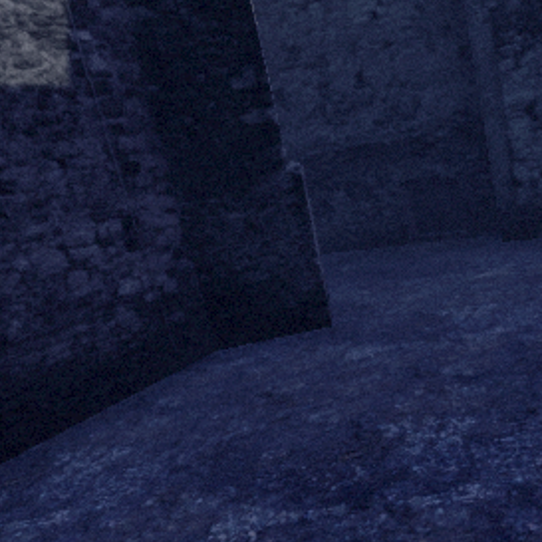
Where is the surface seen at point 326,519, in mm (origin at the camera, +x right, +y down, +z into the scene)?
(407, 1671, 4292)

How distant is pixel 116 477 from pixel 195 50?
5.31m

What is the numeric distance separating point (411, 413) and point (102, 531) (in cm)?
258

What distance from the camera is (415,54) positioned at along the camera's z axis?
42.1ft

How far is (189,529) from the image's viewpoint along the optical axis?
4705 millimetres

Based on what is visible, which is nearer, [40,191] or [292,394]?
[292,394]

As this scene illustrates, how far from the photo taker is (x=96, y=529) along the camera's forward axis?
5.12 m

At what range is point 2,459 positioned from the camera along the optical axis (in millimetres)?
7085

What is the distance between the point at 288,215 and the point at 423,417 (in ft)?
13.5

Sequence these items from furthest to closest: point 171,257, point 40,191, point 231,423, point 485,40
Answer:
point 485,40
point 171,257
point 40,191
point 231,423

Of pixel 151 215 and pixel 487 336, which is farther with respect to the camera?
pixel 151 215

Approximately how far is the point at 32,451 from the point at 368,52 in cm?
1014

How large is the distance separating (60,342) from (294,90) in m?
9.33

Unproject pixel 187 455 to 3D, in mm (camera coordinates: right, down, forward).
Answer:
(-680, 1658, 5978)

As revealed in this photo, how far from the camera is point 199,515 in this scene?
15.9 feet

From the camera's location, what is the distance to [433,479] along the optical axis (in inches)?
172

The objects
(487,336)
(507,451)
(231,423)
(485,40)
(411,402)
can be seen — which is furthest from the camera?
(485,40)

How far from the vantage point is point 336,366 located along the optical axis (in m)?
7.28

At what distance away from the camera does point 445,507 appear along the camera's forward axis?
13.1 ft

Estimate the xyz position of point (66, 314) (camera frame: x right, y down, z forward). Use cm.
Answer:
(-217, 49, 769)

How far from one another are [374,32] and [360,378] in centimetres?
911

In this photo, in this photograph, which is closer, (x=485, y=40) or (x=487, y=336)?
(x=487, y=336)

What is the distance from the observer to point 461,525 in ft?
12.4
